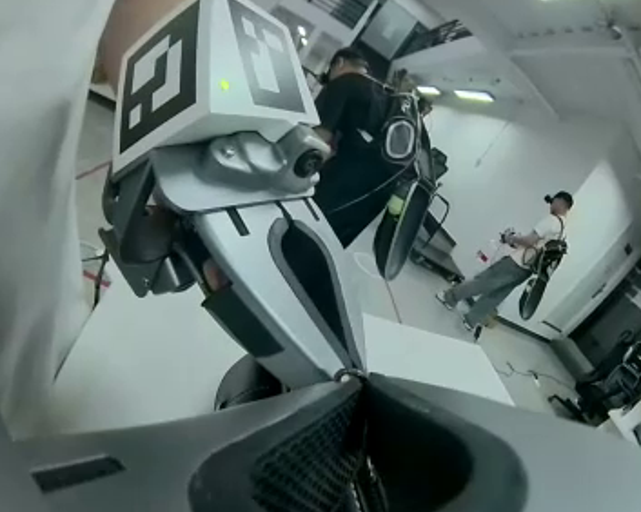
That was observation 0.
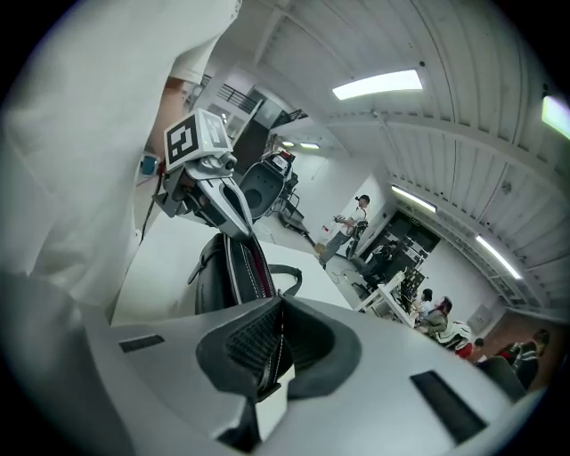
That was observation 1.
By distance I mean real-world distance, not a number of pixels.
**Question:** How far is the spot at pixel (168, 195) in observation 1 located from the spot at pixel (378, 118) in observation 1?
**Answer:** 2.6 m

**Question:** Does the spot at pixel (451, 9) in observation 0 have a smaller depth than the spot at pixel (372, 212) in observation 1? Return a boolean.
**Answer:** True

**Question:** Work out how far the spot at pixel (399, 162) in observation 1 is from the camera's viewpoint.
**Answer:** 2.2 m

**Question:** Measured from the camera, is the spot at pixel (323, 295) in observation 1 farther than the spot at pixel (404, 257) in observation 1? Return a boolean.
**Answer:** False

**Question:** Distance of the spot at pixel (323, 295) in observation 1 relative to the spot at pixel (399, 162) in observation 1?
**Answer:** 3.4 m

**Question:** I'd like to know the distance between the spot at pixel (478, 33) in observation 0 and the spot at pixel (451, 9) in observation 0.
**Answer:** 0.4 m

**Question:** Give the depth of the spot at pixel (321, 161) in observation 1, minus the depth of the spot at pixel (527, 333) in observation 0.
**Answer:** 0.9 m

